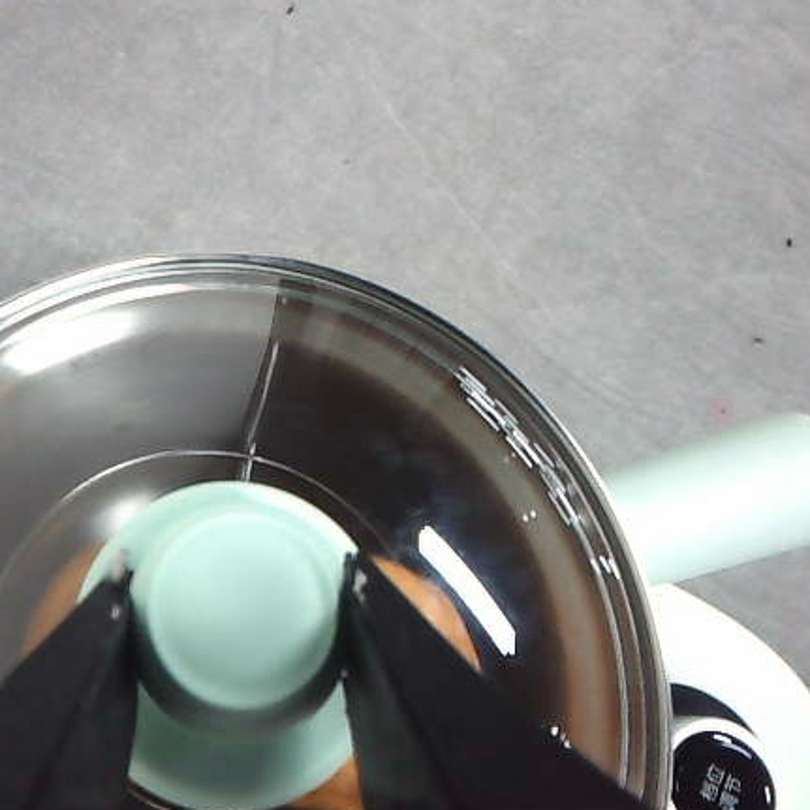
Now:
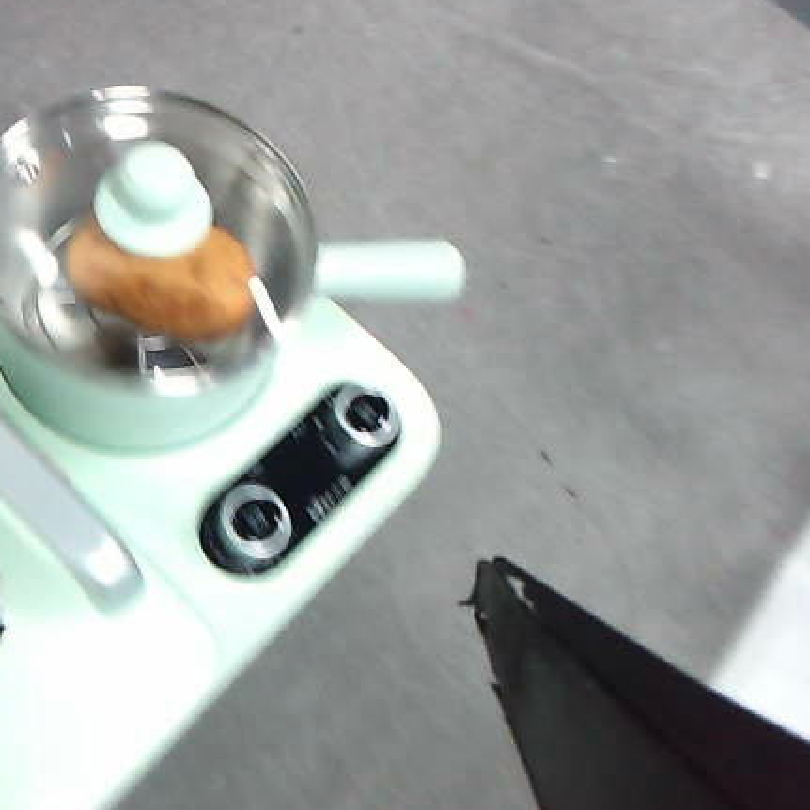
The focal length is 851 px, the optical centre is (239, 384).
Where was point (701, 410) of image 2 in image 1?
out of view
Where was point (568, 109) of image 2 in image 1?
[738, 15]
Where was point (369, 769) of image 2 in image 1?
out of view
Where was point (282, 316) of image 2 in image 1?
hidden
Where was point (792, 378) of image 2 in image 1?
out of view
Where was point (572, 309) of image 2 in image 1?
out of view
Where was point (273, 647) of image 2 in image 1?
out of view
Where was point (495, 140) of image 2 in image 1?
[648, 94]
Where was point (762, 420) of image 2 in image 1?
out of view
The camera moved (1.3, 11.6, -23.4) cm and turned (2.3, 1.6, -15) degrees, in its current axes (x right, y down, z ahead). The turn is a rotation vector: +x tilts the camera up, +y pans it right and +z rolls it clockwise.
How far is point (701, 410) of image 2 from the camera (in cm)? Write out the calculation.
Same point in image 1: out of view, so can't triangulate
Depth ≈ 56.7 cm
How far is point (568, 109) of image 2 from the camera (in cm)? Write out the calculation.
Same point in image 1: (738, 15)
Lens distortion: small
Corrected for the turn = (738, 15) rotated by (-2.3, -1.6, 15) degrees = (772, 194)
Shift in x = 772 − 568 = 204 px
Pixels from centre = 772 − 239 = 533 px
Depth = (focal length × move right − pixels from centre × move ahead) / shift = (851 × 1.3 − 533 × (-23.4)) / 204 = (1106.3 − (-12472.2)) / 204 = 13578.5 / 204 = 66.6 cm
